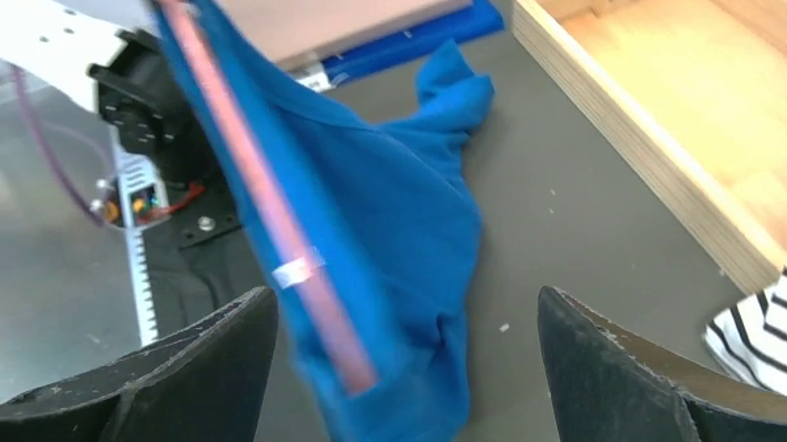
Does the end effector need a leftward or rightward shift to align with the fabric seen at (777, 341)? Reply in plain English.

To line up with the fabric seen at (777, 341), the gripper must shift right.

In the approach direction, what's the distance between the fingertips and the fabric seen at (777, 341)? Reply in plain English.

In the gripper's forward direction, the gap from the tips to the fabric seen at (777, 341) measures 0.076 metres.

